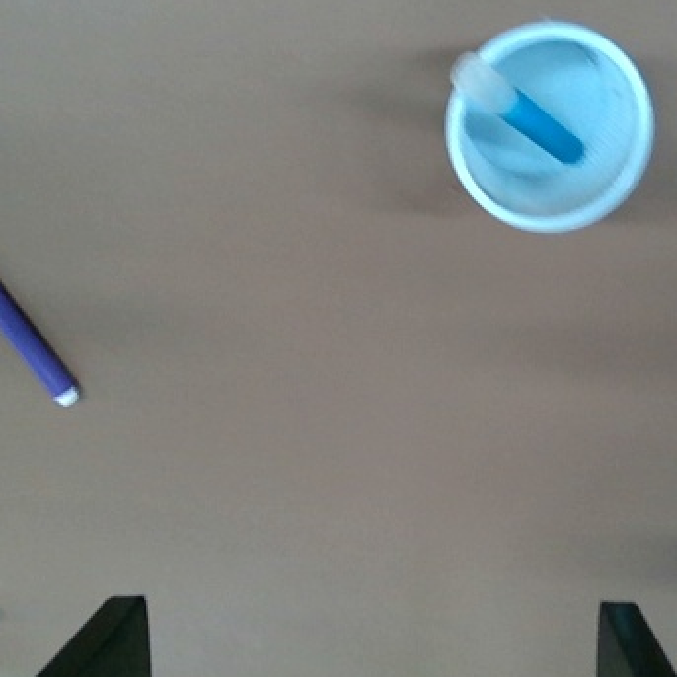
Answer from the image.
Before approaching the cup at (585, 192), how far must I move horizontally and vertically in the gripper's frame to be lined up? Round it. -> Right by 9 centimetres, up by 11 centimetres
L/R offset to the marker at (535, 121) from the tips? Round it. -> Right by 6 centimetres
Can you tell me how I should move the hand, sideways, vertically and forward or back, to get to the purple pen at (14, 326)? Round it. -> Left by 25 centimetres, up by 3 centimetres, forward by 33 centimetres
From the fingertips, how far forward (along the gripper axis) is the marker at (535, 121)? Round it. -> About 22 centimetres
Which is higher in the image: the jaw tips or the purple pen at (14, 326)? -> The purple pen at (14, 326)
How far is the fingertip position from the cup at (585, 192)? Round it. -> About 27 centimetres
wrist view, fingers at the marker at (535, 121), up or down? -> Up
